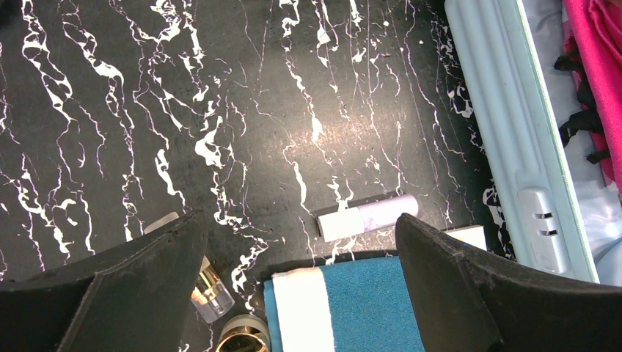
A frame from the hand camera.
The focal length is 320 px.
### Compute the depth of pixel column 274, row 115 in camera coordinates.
365 millimetres from the camera.

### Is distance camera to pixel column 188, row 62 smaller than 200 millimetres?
no

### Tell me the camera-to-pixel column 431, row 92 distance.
Pixel column 431, row 92 sits about 386 millimetres away.

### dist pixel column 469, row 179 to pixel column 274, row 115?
It's about 251 millimetres.

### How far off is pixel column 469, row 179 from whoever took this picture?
Roughly 391 millimetres.

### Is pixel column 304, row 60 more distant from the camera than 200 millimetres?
yes

